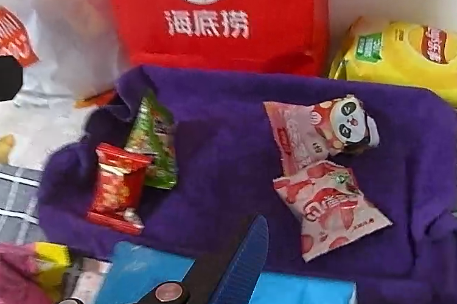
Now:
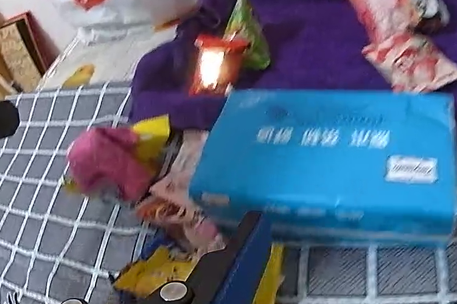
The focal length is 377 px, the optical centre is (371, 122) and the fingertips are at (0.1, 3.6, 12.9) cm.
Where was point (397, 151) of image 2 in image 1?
out of view
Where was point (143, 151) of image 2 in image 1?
[44, 278]
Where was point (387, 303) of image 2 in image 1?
out of view
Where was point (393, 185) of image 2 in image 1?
out of view
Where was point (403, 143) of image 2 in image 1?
out of view
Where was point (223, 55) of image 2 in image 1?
[124, 174]
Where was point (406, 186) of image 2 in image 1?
out of view
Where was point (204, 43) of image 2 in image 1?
[106, 155]
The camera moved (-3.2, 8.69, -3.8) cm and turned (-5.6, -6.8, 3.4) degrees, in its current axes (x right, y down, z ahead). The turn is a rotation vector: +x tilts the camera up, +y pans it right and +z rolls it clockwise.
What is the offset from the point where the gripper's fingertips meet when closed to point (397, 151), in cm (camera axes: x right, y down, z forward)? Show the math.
Same point in image 1: out of view, so can't triangulate
Depth by eye: about 20.6 cm
Right of the camera = (x - centre x) * depth / focal length = (397 - 371) * 20.6 / 377 = 1.4 cm
Down from the camera = (y - centre y) * depth / focal length = (151 - 122) * 20.6 / 377 = 1.6 cm
From the fingertips = (right, down, depth) - fingertips = (1.4, 1.6, 20.6) - (0.1, 3.6, 12.9) = (1.3, -2.0, 7.7) cm
If I closed now, would that point be between the fingertips? no
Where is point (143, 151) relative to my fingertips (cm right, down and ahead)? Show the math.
Same point in image 1: (44, 278)
Lens distortion: too large to triangulate
Depth by eye: about 25.2 cm
Right of the camera: about -17.7 cm
Down from the camera: about 2.2 cm
From the fingertips = (right, down, depth) - fingertips = (-17.7, 2.2, 25.2) - (0.1, 3.6, 12.9) = (-17.8, -1.4, 12.3) cm
If I closed now, would that point be between the fingertips? no
